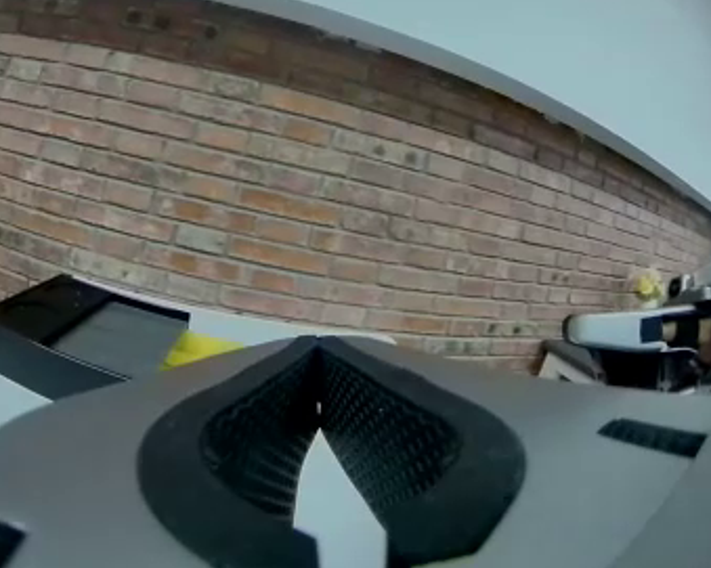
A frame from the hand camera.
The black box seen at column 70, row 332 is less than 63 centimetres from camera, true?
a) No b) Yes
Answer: b
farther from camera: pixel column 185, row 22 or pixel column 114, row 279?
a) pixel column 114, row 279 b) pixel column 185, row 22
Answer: a
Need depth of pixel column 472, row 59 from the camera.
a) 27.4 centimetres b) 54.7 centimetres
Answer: b
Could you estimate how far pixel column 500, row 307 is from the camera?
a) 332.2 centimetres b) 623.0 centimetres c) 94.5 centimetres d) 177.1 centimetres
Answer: c
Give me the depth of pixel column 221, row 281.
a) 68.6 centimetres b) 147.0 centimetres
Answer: a
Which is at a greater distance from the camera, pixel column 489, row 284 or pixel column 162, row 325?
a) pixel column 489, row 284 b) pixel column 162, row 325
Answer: a
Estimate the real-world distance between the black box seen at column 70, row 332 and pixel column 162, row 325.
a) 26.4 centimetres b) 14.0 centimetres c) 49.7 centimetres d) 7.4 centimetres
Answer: b
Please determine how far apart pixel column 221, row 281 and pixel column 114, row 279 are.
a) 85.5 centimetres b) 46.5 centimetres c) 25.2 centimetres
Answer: c
